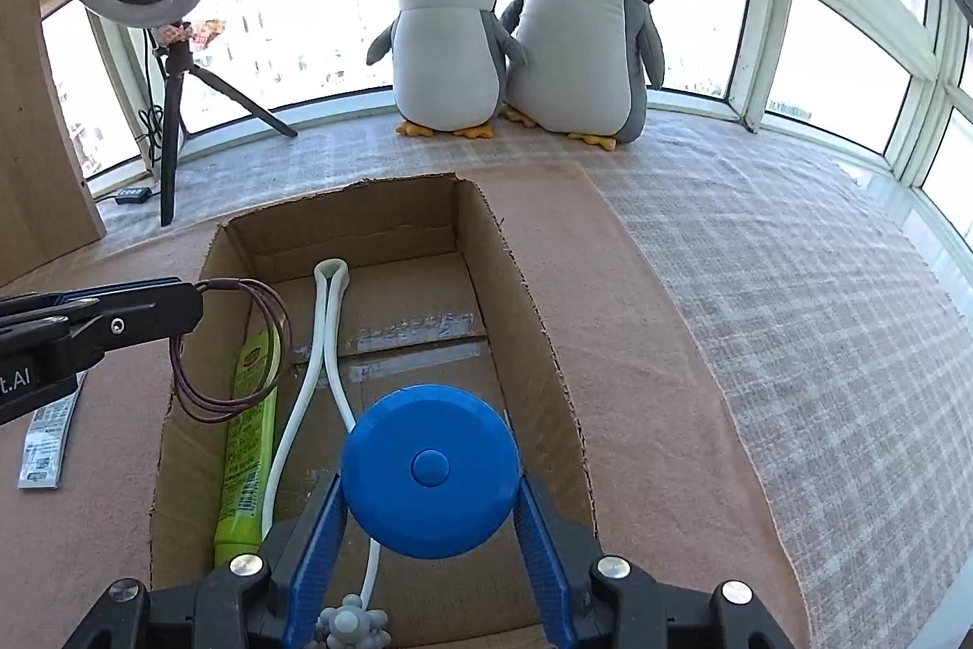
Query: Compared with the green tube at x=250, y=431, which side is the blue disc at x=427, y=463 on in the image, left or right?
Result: right
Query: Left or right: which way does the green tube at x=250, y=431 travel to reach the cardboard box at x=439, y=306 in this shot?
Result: right
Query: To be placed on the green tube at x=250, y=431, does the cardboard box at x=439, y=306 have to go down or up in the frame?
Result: down
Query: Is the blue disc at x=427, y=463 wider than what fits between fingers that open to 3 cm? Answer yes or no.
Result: yes
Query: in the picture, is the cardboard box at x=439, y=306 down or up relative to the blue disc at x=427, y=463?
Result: up
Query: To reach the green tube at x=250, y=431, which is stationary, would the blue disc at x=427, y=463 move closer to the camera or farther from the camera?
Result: farther
